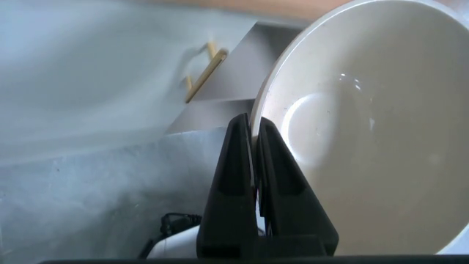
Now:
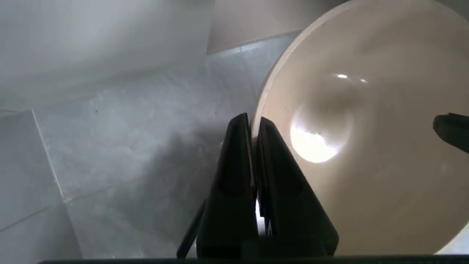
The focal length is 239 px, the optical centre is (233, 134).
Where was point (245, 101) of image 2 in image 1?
[182, 170]
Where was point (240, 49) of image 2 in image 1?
[181, 133]
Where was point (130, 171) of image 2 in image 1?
[77, 223]
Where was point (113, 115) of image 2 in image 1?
[72, 174]
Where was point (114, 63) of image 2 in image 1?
[106, 141]
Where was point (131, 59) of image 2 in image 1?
[117, 140]
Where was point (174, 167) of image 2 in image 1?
[118, 220]
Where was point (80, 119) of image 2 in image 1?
[41, 176]
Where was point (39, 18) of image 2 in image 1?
[96, 125]
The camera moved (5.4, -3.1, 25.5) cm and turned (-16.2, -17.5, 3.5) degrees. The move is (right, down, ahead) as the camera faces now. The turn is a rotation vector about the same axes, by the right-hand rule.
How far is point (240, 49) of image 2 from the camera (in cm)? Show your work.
In image 1: (181, 133)
Lens distortion: small
With the camera's turn undone = (181, 133) rotated by (16.2, 17.5, -3.5) degrees = (253, 65)
Shift in y = 65 − 49 = 16 px
Pixels from centre = 65 − 134 = -69 px
Depth = (focal length × move down − pixels from centre × move ahead) ÷ shift = (239 × (-3.1) − (-69) × 25.5) ÷ 16 = (-740.9 − (-1759.5)) ÷ 16 = 1018.6 ÷ 16 = 63.7 cm
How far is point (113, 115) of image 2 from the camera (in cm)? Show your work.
In image 1: (72, 174)
Lens distortion: small
With the camera's turn undone = (72, 174) rotated by (16.2, 17.5, -3.5) degrees = (164, 111)
Shift in x = 164 − 113 = 51 px
Pixels from centre = 164 − 233 = -69 px
Depth = (focal length × move right − pixels from centre × move ahead) ÷ shift = (239 × 5.4 − (-69) × 25.5) ÷ 51 = (1290.6 − (-1759.5)) ÷ 51 = 3050.1 ÷ 51 = 59.8 cm
